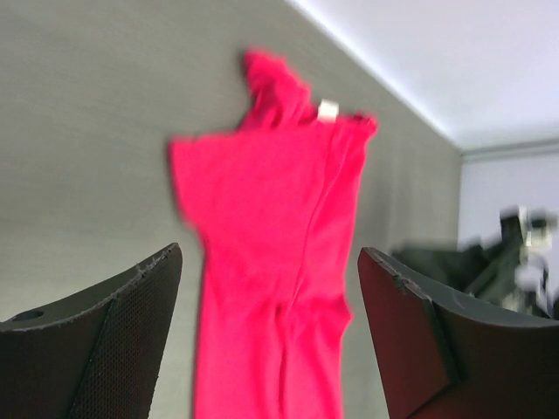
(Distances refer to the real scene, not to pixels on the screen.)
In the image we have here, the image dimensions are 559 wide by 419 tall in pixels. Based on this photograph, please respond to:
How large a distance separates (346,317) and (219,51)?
322 mm

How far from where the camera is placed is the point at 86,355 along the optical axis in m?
0.072

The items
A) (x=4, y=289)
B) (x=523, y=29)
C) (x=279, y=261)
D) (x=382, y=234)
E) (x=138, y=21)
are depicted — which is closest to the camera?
(x=4, y=289)

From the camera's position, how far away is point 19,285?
20.7cm

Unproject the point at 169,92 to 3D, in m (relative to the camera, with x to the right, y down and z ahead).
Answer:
(-0.091, -0.097, 0.278)

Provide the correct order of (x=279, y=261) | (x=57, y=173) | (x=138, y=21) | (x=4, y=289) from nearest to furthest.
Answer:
(x=4, y=289)
(x=57, y=173)
(x=138, y=21)
(x=279, y=261)

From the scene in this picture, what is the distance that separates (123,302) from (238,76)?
0.284 m

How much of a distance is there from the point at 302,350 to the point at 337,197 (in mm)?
178

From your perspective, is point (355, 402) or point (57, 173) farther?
point (355, 402)

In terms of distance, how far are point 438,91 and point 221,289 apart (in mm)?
474

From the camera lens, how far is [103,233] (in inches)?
9.49

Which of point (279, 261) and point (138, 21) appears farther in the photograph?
point (279, 261)

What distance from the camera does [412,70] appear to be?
0.501m

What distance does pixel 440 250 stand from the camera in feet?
1.228

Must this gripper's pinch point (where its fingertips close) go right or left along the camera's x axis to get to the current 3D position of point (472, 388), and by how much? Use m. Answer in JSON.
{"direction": "right", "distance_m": 0.041}

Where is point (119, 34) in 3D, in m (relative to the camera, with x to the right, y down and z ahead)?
(-0.119, -0.131, 0.251)

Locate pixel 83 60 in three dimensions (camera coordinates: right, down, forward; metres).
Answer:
(-0.136, -0.104, 0.234)

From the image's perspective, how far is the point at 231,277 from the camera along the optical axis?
12.21 inches

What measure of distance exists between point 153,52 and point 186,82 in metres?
0.033

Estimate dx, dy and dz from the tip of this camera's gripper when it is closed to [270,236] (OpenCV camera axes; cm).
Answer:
(-0.7, 0.7, 19.1)

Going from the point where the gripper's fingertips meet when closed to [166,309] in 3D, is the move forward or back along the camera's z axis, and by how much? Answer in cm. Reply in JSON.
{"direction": "back", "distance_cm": 2.4}

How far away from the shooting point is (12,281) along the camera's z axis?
0.204 meters

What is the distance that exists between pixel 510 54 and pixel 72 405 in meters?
0.559

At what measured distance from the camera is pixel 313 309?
15.08 inches

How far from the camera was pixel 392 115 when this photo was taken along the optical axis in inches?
21.42

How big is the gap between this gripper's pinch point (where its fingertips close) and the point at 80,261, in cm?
15.6

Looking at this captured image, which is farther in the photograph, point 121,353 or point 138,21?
point 138,21
